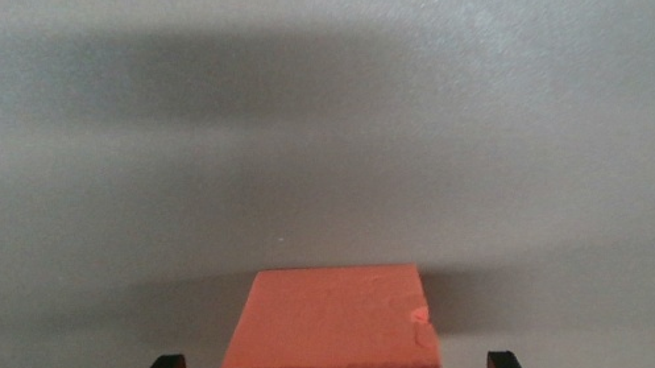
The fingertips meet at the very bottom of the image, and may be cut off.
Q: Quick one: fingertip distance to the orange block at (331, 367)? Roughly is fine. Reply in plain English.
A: The orange block at (331, 367) sits 0.03 meters from the gripper's fingertips.
